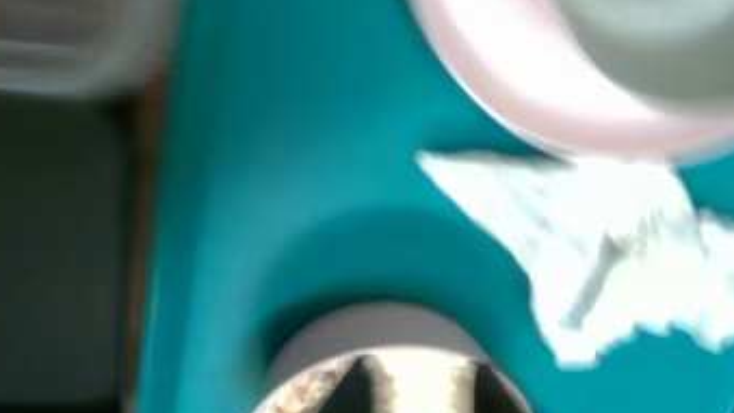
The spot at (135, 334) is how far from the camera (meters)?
0.300
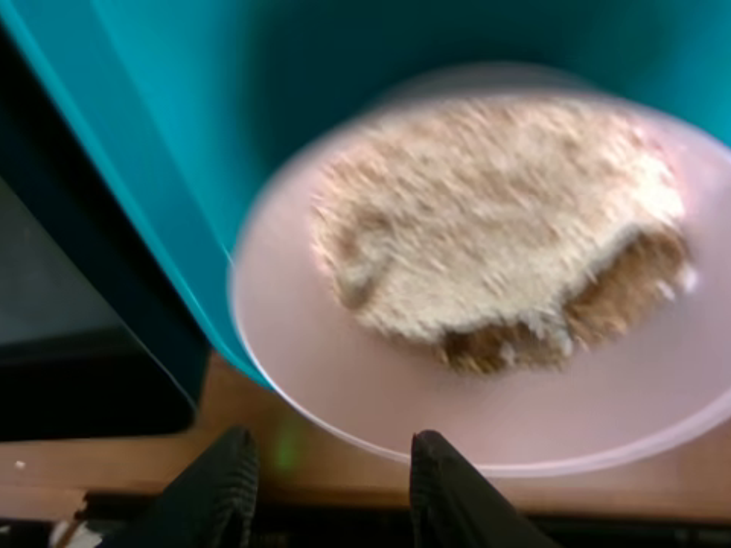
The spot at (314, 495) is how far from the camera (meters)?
0.299
